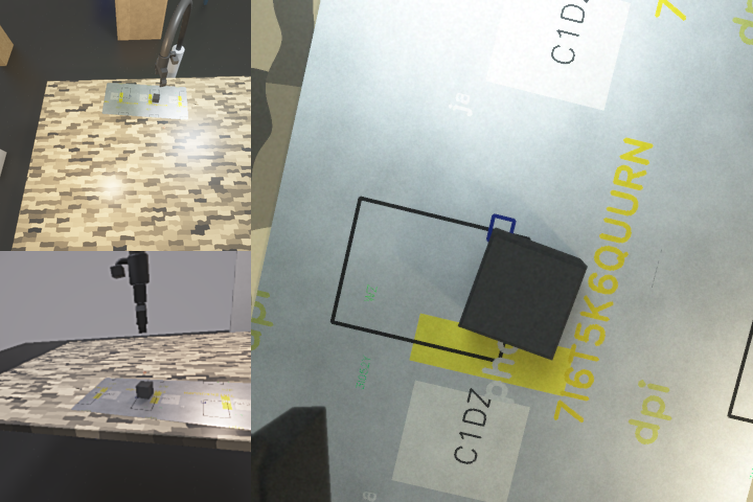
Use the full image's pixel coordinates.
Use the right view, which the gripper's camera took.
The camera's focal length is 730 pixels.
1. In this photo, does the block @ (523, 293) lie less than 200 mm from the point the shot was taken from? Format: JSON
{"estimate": false}
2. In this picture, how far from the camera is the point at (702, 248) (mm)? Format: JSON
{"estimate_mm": 331}
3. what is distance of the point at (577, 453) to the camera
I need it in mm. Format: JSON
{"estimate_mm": 340}
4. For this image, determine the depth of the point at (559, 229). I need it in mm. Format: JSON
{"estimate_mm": 332}
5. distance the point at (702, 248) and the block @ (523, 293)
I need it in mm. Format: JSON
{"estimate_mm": 93}
